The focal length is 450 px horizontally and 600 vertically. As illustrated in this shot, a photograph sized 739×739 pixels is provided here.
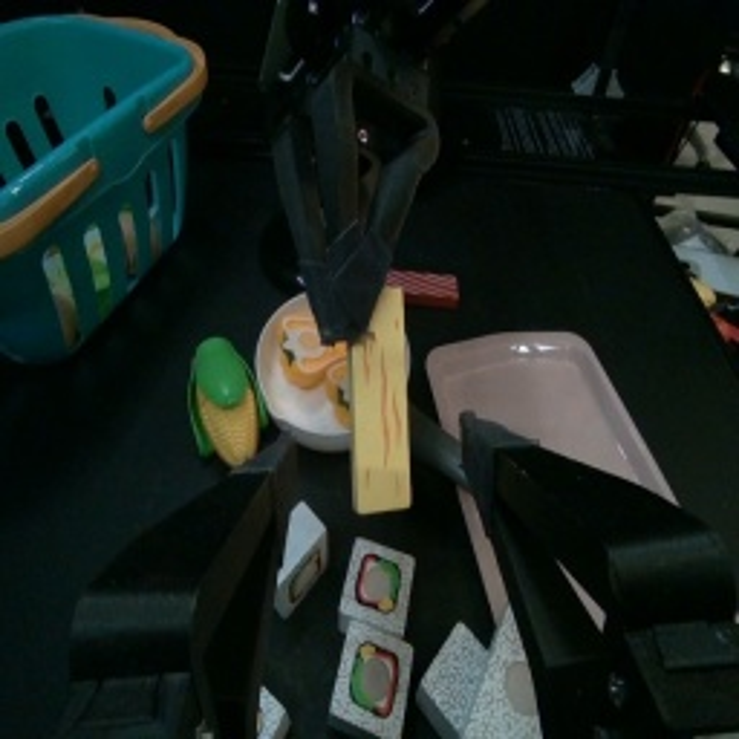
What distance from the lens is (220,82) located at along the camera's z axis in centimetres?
60.1

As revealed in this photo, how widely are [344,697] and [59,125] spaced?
501 millimetres

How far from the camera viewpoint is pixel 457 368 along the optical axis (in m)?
0.38

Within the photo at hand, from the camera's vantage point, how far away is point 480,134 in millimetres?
577

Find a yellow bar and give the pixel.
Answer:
(385,434)

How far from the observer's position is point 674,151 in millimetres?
624

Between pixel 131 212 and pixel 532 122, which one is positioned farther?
pixel 532 122

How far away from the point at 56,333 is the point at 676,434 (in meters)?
0.48

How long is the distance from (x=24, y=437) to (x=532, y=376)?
0.39m

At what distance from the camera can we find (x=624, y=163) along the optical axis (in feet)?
1.77

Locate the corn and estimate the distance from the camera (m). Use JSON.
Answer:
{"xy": [215, 399], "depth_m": 0.309}

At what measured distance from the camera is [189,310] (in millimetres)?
399

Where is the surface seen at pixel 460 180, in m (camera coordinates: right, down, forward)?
(0.105, -0.169, 0.529)

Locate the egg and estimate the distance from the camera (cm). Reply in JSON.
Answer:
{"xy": [307, 359], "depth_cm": 34.7}

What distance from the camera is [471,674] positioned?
0.769 feet

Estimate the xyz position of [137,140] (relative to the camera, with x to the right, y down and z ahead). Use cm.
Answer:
(-17.4, -13.0, 33.4)

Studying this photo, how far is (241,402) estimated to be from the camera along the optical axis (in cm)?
31.2

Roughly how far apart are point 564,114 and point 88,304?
59.8 centimetres

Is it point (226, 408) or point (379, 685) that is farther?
point (226, 408)
